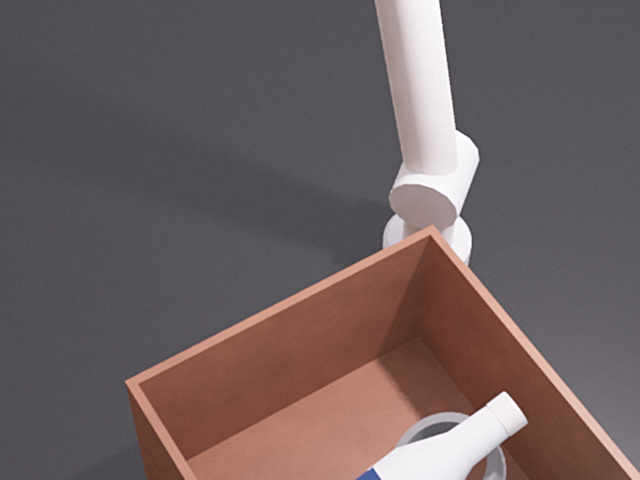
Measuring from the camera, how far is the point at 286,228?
55.10 inches

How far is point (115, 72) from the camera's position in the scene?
60.08 inches

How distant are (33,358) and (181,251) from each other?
0.184m

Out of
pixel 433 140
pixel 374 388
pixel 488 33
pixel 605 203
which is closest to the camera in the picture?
pixel 433 140

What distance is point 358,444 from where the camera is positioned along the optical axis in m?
1.251

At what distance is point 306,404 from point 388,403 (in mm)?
77

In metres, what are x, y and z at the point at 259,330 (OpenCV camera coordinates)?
(-0.051, 0.076, 1.142)

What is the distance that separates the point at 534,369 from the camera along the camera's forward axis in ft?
3.668

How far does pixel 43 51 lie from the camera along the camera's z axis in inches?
60.82

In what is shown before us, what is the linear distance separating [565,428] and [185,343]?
1.284 ft

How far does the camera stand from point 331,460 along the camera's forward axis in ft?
4.074

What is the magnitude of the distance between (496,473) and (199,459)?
299 mm

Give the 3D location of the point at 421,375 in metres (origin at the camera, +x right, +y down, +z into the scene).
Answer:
(0.096, 0.129, 1.294)

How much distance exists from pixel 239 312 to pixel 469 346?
0.245m

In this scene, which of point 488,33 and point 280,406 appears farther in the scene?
point 488,33

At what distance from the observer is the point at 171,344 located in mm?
1317

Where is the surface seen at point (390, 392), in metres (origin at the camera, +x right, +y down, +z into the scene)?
(0.066, 0.143, 1.283)

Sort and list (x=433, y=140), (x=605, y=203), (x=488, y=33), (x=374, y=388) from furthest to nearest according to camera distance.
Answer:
(x=488, y=33) > (x=605, y=203) > (x=374, y=388) > (x=433, y=140)

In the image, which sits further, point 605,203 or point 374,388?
point 605,203

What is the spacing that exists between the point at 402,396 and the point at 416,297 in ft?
0.320

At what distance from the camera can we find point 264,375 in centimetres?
120.4

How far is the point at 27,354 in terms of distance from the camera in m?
1.310
